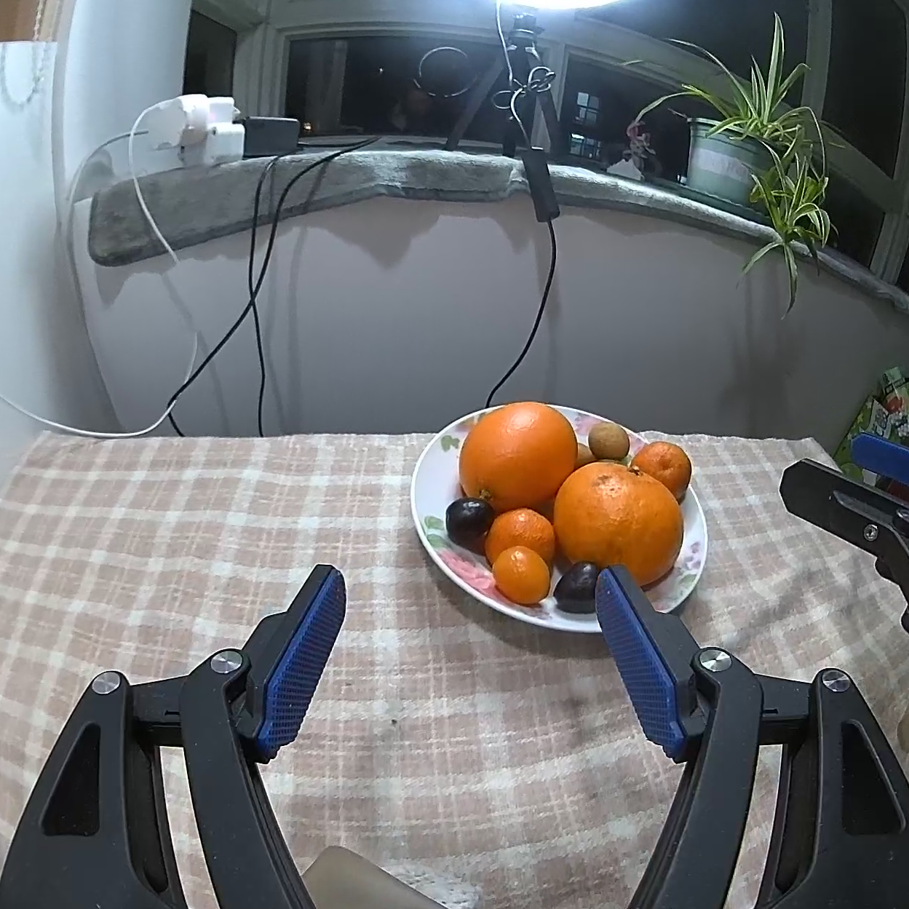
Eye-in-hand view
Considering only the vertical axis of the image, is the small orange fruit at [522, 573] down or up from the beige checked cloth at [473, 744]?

up

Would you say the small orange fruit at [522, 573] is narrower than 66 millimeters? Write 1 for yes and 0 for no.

1

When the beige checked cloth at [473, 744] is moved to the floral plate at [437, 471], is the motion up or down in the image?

up

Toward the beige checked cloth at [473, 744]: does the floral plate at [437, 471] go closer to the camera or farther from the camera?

closer

